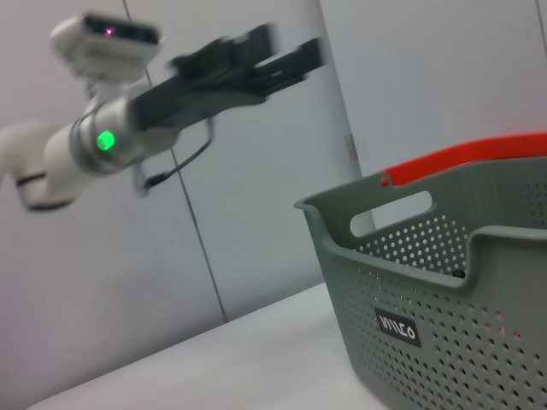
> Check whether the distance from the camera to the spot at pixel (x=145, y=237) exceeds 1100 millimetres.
No.
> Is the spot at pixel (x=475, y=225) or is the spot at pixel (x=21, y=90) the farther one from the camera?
spot at pixel (x=21, y=90)
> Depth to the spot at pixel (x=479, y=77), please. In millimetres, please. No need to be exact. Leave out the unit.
604
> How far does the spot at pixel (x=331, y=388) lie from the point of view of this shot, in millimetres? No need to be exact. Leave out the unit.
553
